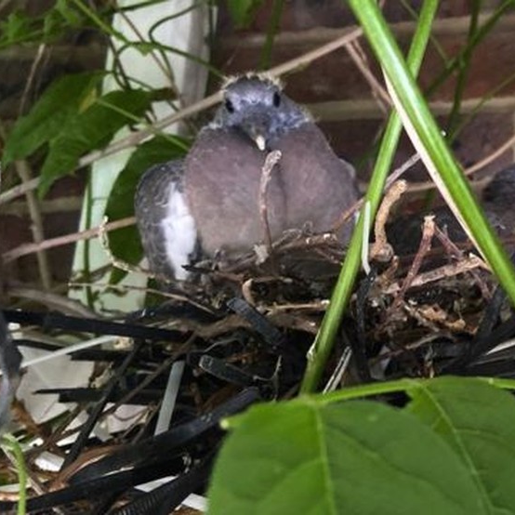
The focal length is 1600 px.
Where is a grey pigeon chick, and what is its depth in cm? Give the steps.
Position in the image: (235, 181)
Opposite edges: (142, 239), (324, 137)
Span in the image = sqrt((324 - 142)**2 + (239 - 137)**2) = 209 px
Actual span ~ 13.9 cm
Depth = focal length * actual span / span in the image = 1600 * 13.9 / 209 = 106.4 cm
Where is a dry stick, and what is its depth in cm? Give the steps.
Position in the image: (187, 112)
Opposite edges: (0, 199), (360, 32)
Span in the image = sqrt((360 - 0)**2 + (199 - 32)**2) = 397 px
Actual span ~ 27.2 cm
Depth = focal length * actual span / span in the image = 1600 * 27.2 / 397 = 109.6 cm
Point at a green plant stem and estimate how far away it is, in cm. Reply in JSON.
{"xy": [413, 383], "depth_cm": 59.5}
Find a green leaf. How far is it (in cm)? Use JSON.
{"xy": [495, 444], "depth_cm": 58.1}
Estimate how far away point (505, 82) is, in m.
1.25
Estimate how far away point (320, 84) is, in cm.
130.9
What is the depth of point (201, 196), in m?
1.06
